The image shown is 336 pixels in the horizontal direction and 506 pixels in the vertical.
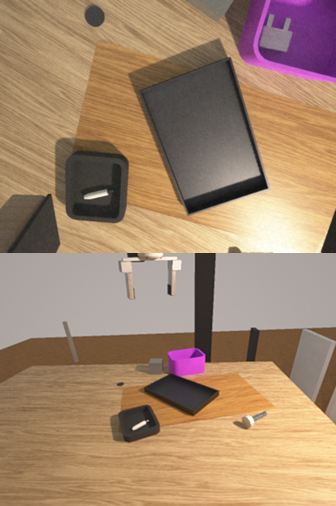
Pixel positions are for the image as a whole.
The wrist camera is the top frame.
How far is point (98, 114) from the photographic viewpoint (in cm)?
37.3

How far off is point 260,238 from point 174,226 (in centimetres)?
14.0

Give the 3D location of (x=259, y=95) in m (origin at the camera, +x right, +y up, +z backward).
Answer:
(0.127, 0.044, -0.365)

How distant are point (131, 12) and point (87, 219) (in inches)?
11.88

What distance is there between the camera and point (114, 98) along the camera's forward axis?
0.37 metres

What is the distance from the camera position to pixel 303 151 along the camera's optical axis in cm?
38.5

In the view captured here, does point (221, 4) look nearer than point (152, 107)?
Yes

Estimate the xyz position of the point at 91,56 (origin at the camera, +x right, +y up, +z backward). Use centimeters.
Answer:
(-10.4, 9.4, -35.5)

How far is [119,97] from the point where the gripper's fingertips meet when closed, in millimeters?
294

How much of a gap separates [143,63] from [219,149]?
0.16 metres

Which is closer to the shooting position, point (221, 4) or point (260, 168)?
point (221, 4)

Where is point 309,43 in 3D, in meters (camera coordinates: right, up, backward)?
(0.187, 0.110, -0.346)

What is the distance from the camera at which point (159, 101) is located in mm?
365

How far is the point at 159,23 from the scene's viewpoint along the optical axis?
344 millimetres

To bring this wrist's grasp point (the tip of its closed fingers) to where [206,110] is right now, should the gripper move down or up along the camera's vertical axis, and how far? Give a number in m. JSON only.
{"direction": "up", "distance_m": 0.057}

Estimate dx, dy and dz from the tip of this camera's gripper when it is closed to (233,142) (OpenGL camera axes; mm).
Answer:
(87, 12, -285)

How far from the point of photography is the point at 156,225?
1.365ft

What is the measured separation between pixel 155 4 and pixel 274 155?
270mm

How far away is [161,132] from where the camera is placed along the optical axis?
1.232 feet

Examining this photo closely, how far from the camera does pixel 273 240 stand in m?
0.42

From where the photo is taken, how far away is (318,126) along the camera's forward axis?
375mm

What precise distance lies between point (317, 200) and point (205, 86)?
0.25 meters

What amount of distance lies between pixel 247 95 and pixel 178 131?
4.32 inches

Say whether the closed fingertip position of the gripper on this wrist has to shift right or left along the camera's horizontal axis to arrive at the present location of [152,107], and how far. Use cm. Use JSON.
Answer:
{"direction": "left", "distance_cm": 3.0}
